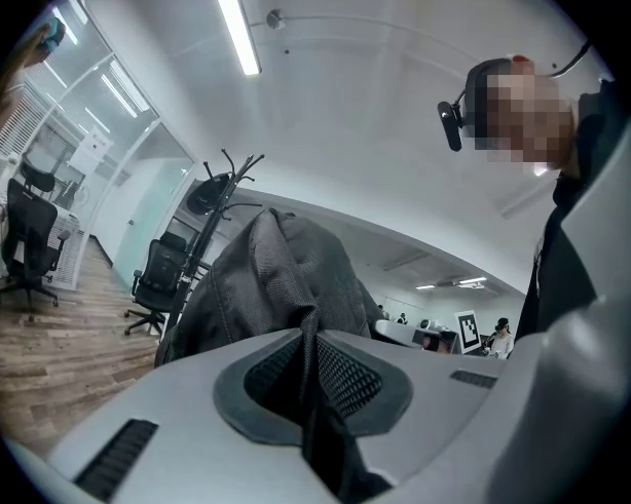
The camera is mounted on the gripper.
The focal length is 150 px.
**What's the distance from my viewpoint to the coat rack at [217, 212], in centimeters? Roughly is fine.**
I'd estimate 69cm.

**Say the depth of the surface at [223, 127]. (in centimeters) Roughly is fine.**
Around 196cm.

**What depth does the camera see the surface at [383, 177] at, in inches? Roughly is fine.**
It's about 78in away.

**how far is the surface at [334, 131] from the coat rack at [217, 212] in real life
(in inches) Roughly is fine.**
approx 97in

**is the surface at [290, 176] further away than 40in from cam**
Yes.

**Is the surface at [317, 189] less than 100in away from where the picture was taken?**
Yes.

